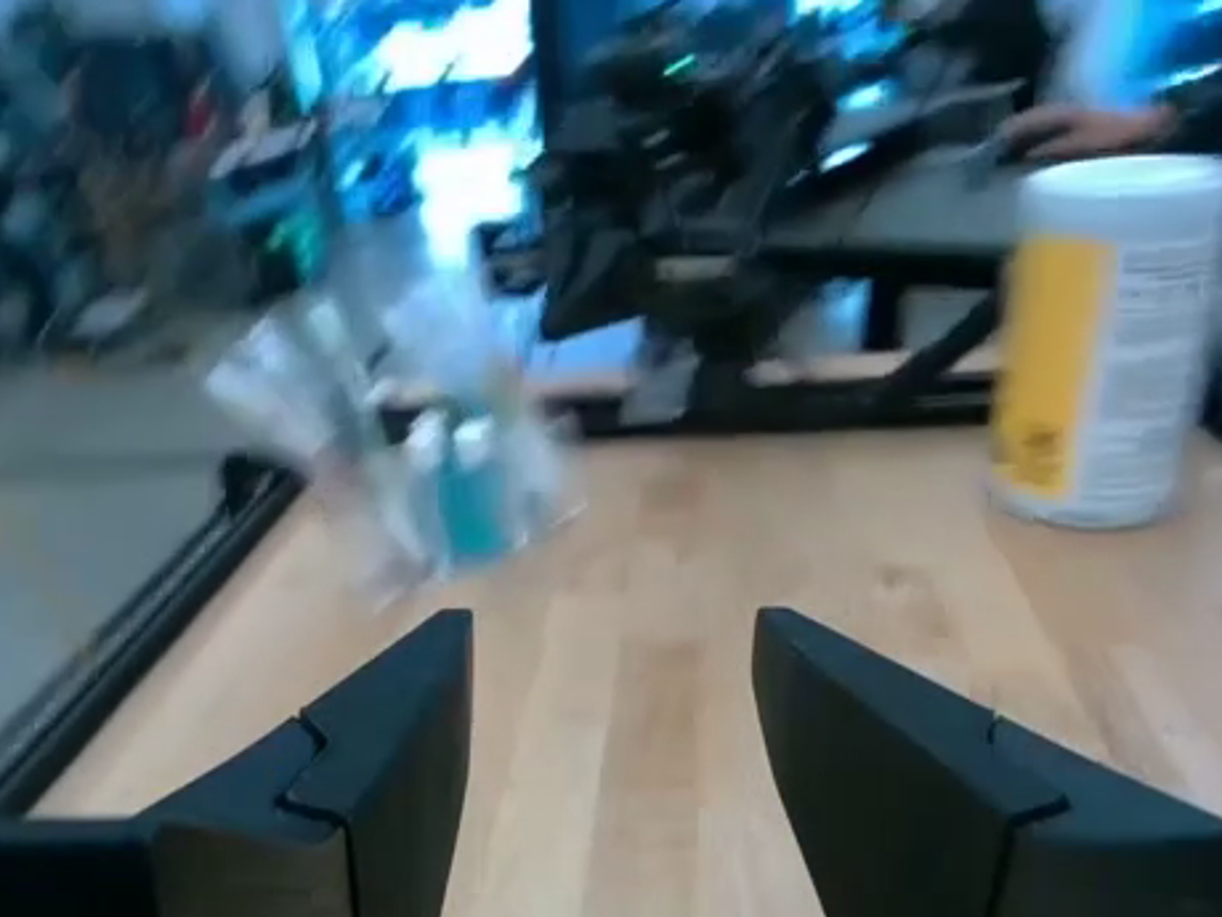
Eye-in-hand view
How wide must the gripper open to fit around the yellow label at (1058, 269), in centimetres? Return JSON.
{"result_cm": 4.8}
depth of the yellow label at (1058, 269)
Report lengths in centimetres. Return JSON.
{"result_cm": 49.8}
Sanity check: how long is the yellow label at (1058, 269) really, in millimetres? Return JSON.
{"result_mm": 165}
